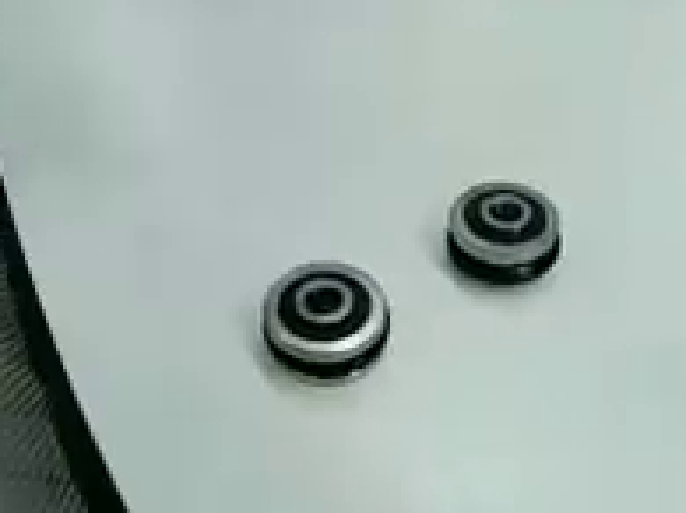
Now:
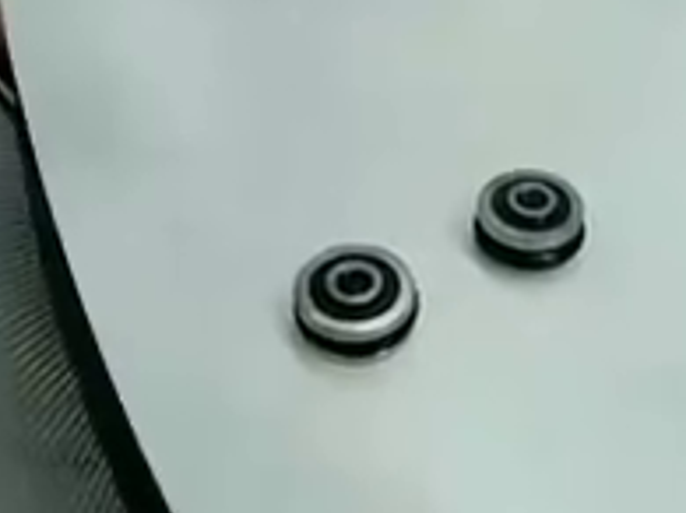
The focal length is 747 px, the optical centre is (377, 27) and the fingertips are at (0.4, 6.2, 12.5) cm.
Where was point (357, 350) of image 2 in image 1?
[328, 371]
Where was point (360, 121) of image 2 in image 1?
[329, 131]
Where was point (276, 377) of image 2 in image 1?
[246, 396]
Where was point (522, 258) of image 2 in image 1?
[496, 272]
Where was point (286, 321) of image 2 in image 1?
[255, 340]
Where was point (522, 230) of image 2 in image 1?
[495, 243]
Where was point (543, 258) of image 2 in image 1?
[518, 271]
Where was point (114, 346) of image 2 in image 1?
[79, 367]
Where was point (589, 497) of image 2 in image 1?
out of view
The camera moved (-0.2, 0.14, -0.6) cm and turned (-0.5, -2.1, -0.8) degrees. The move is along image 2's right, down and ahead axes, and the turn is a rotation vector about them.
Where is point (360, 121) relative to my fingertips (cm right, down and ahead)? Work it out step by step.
In image 1: (329, 131)
Lens distortion: small
Without the rotation = (329, 131) rotated by (0.5, 2.1, 0.8) degrees = (355, 124)
Shift in x = 355 - 360 = -5 px, too small to triangulate
Estimated depth ≈ 36.0 cm
Right of the camera = (x - centre x) * depth / focal length = (360 - 377) * 36.0 / 747 = -0.8 cm
Down from the camera = (y - centre y) * depth / focal length = (121 - 27) * 36.0 / 747 = 4.5 cm
Offset = (right, down, depth) - fingertips = (-0.8, 4.5, 36.0) - (0.4, 6.2, 12.5) = (-1.2, -1.7, 23.5) cm
Between the fingers? no
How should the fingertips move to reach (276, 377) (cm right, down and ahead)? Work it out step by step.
In image 1: (246, 396)
Lens distortion: too large to triangulate
Estimated depth ≈ 23.1 cm
Right of the camera ≈ -3.4 cm
Down from the camera ≈ 11.8 cm
Offset = (right, down, depth) - fingertips = (-3.4, 11.8, 23.1) - (0.4, 6.2, 12.5) = (-3.8, 5.6, 10.6) cm
Between the fingers? no
